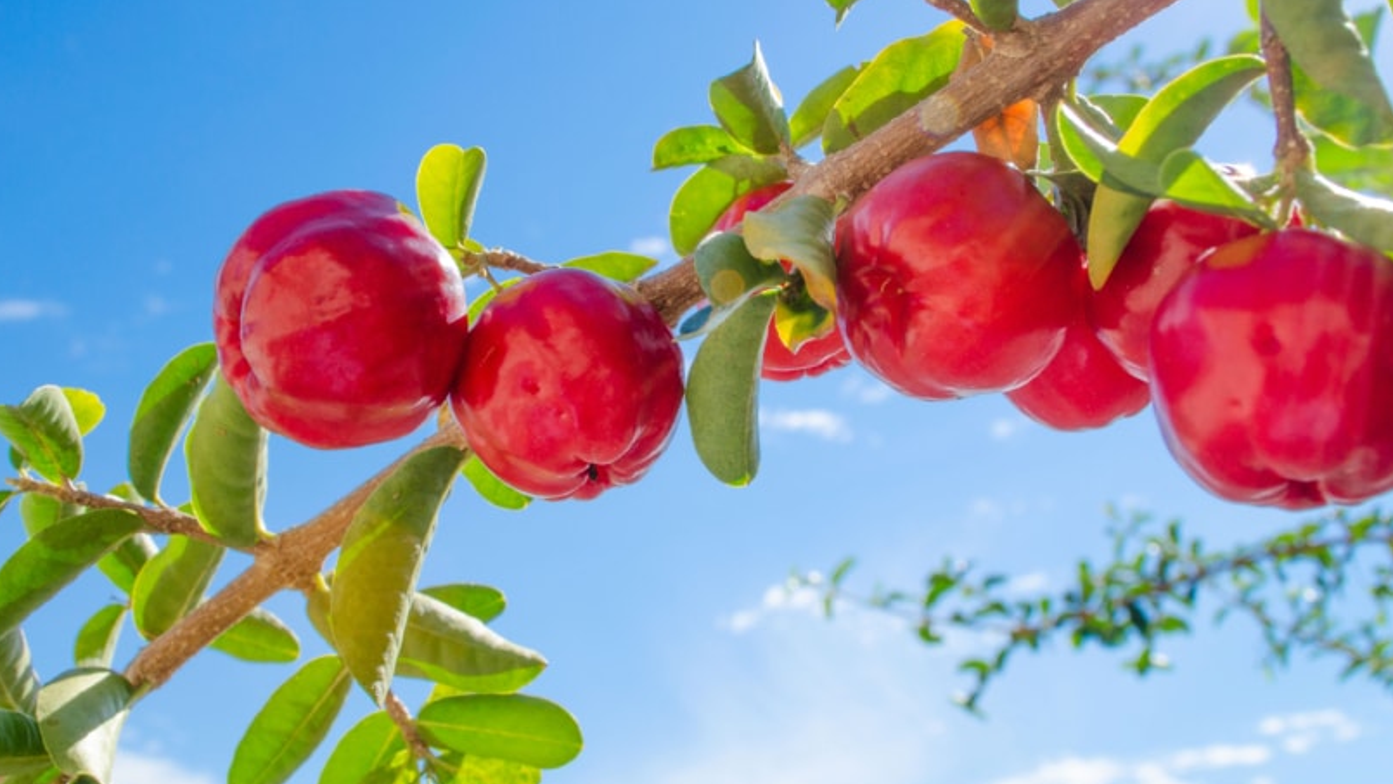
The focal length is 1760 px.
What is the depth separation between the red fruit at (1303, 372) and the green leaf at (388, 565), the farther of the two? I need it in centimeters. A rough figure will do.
3 cm.
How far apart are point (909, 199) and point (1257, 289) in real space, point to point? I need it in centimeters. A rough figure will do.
3 cm.
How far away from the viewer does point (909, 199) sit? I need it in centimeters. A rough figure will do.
15 cm.
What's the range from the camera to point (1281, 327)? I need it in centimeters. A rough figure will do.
13 cm.
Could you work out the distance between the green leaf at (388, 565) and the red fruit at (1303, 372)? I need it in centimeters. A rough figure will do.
8 cm.
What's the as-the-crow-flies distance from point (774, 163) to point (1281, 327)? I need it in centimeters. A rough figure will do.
7 cm.
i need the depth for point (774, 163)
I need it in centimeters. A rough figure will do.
19 cm.
